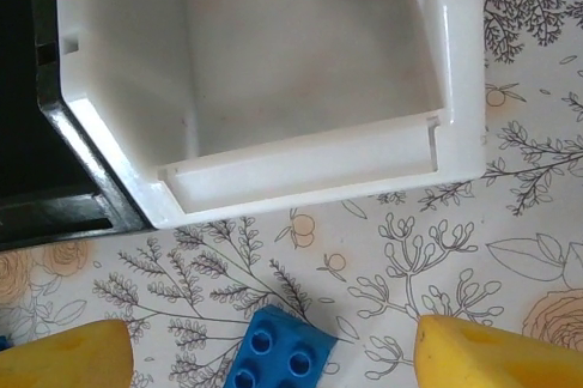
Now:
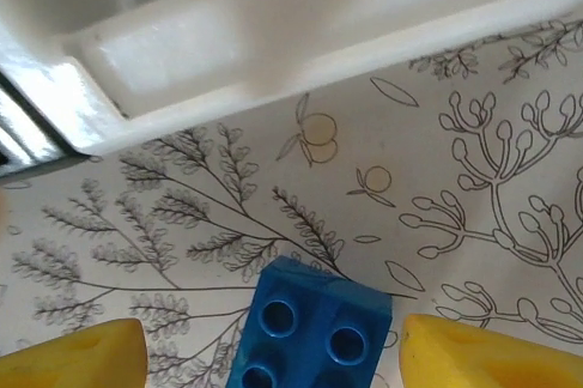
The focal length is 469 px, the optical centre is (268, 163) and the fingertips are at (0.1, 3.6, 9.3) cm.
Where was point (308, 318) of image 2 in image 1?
[279, 345]
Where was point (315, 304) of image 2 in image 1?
[284, 337]
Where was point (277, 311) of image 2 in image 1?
[260, 338]
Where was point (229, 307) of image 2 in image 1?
[233, 334]
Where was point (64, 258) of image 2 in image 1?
[128, 287]
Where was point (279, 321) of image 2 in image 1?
[261, 345]
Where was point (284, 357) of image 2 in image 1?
[261, 368]
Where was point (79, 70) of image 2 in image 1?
[164, 186]
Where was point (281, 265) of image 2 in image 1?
[269, 310]
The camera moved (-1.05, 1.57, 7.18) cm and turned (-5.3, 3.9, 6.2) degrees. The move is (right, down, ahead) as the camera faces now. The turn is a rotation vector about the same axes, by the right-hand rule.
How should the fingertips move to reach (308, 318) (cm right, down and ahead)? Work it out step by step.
Match in image 1: (279, 345)
Lens distortion: small
With the camera's turn undone = (279, 345) rotated by (5.3, -3.9, -6.2) degrees = (264, 296)
Disparity in x = 264 - 308 = -44 px
Pixels from centre = 264 - 268 = -4 px
Depth = (focal length * move right - pixels from centre * move ahead) / disparity = (469 * (-1.05) - (-4) * 7.18) / (-44) = (-492.45 - (-28.72)) / (-44) = -463.73 / (-44) = 10.5 cm
Right of the camera = (x - centre x) * depth / focal length = (308 - 268) * 10.5 / 469 = 0.9 cm
Down from the camera = (y - centre y) * depth / focal length = (318 - 163) * 10.5 / 469 = 3.5 cm
Offset = (right, down, depth) - fingertips = (0.9, 3.5, 10.5) - (0.1, 3.6, 9.3) = (0.8, -0.1, 1.2) cm
Is that point where the fingertips would close? maybe
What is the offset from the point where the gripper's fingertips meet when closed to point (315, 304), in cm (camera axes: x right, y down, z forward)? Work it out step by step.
Match in image 1: (284, 337)
Lens distortion: small
With the camera's turn undone = (284, 337) rotated by (5.3, -3.9, -6.2) degrees = (268, 288)
Disparity in x = 268 - 315 = -47 px
Pixels from centre = 268 - 268 = 0 px
Depth = (focal length * move right - pixels from centre * move ahead) / disparity = (469 * (-1.05) - 0 * 7.18) / (-47) = (-492.45 - 0) / (-47) = -492.45 / (-47) = 10.5 cm
Right of the camera = (x - centre x) * depth / focal length = (315 - 268) * 10.5 / 469 = 1.1 cm
Down from the camera = (y - centre y) * depth / focal length = (304 - 163) * 10.5 / 469 = 3.2 cm
Offset = (right, down, depth) - fingertips = (1.1, 3.2, 10.5) - (0.1, 3.6, 9.3) = (1.0, -0.4, 1.2) cm
Is that point where the fingertips would close? maybe
